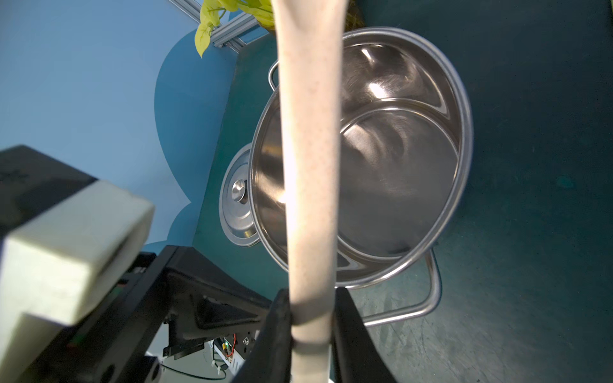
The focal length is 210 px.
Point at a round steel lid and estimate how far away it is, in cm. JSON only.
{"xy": [235, 212], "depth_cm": 56.5}
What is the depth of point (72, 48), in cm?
51.7
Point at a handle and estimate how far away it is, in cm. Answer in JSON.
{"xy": [422, 309], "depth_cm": 15.0}
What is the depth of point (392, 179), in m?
0.347
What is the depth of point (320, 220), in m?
0.068
